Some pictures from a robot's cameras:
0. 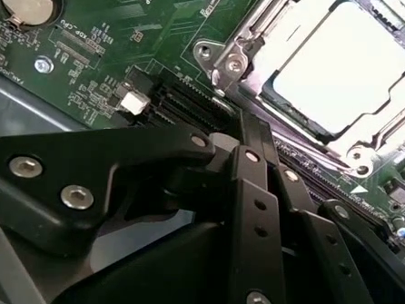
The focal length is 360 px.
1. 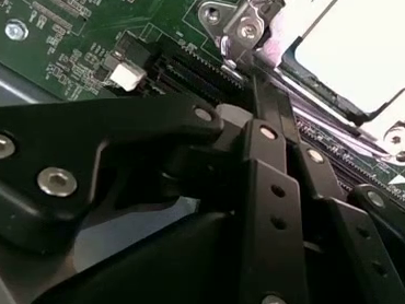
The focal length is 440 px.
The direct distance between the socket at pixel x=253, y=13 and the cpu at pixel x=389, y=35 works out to five centimetres.
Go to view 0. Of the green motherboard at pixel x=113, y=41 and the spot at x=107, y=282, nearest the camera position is the spot at x=107, y=282.
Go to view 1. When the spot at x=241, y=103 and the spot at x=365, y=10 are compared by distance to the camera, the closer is the spot at x=365, y=10.
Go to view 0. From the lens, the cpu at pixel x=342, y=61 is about fourteen centimetres away.
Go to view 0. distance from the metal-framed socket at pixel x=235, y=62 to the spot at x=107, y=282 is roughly ten centimetres
